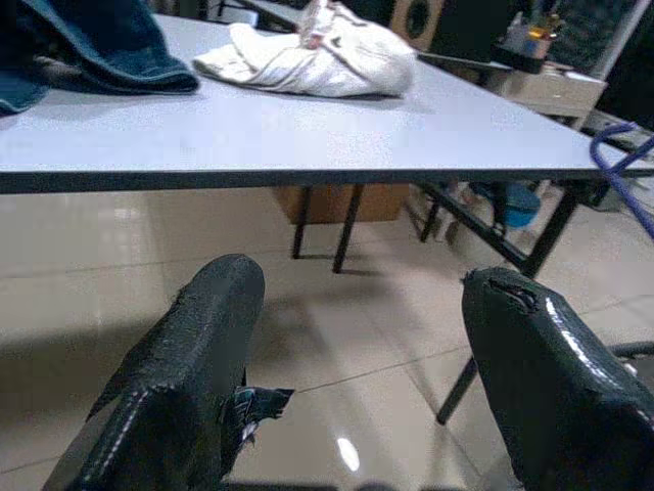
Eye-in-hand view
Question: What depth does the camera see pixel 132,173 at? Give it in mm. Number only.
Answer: 284

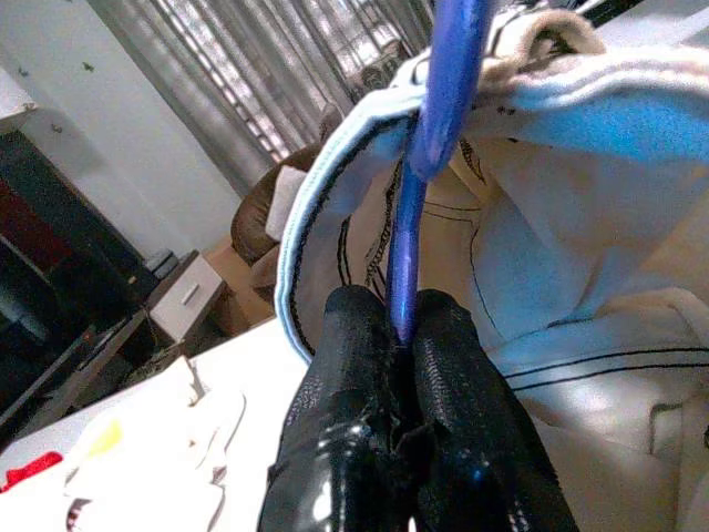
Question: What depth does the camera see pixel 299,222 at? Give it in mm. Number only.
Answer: 81

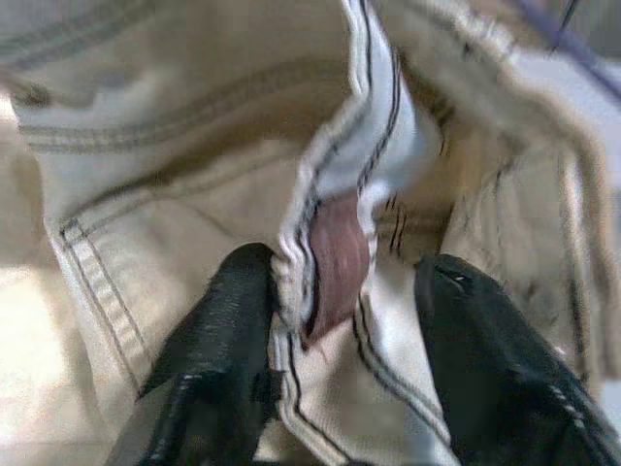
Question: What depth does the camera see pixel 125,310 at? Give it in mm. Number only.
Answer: 105

